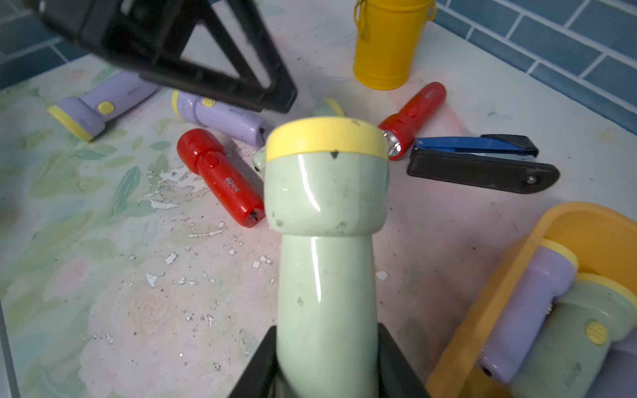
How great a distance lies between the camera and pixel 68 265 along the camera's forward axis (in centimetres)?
23.8

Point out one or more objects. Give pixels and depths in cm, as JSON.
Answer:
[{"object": "pen cup", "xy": [386, 45], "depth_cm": 29.7}]

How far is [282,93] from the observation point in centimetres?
12.2

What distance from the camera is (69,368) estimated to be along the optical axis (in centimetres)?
20.0

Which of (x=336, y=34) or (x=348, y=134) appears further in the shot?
(x=336, y=34)

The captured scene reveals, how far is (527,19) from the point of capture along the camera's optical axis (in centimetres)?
36.5

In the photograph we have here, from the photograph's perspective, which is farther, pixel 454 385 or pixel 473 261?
pixel 473 261

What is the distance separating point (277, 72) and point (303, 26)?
0.41m

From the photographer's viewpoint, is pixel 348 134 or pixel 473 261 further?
pixel 473 261

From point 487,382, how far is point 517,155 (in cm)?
23.2

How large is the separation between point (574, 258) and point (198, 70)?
1.019 ft

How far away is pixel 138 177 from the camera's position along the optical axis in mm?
282

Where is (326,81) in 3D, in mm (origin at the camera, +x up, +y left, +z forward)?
(189, -9, 364)

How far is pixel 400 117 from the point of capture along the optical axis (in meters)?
0.27

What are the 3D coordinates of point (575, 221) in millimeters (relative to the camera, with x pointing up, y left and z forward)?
(-12, -222, 195)

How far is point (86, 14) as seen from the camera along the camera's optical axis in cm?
7.6

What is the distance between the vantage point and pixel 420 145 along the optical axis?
0.874ft

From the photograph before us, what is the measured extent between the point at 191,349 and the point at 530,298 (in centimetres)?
30.1
